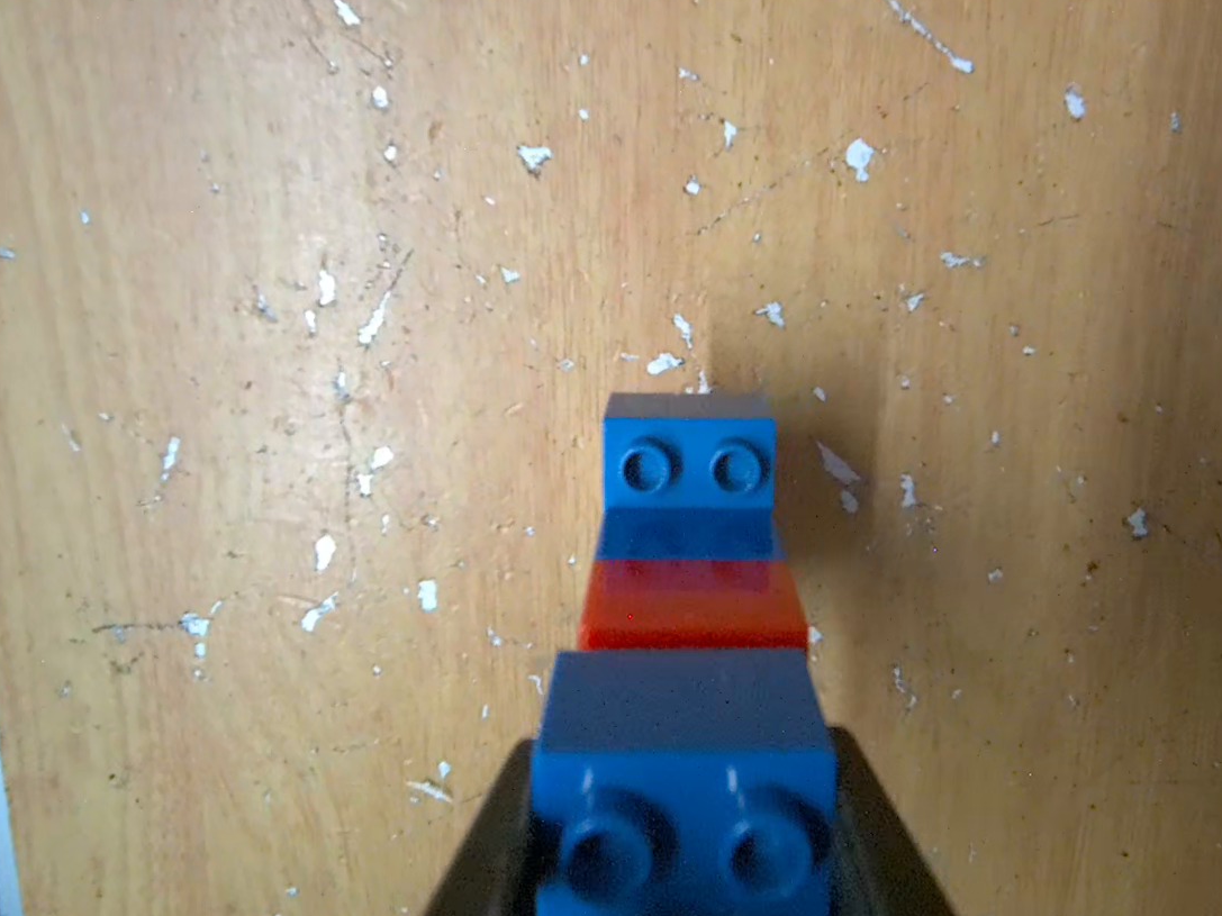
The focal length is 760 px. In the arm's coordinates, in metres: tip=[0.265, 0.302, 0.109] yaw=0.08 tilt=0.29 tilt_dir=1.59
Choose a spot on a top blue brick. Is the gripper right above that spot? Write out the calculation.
Top blue brick: at (693, 449)
Spot straight below the gripper: (662, 778)
Gap right in the picture ≈ 0.006 m
Gap up in the picture ≈ 0.027 m
Picture right, in the arm's axes = (cos(yaw), sin(yaw)) = (cos(0.08), sin(0.08)) = (0.997, 0.080)
Picture up, in the arm's axes = (-sin(yaw), cos(yaw)) = (-0.080, 0.997)
Move = gap right × picture right + gap up × picture up = 0.006 × (0.997, 0.080) + 0.027 × (-0.080, 0.997) = (0.004, 0.027) m
Target = tip + move = (0.265, 0.302) + (0.004, 0.027) = (0.269, 0.329) m
Distance to move = √(0.004² + 0.027²) = 0.027 m
Lined up (within 0.02 m)? 0.027 ≥ 0.02, so no
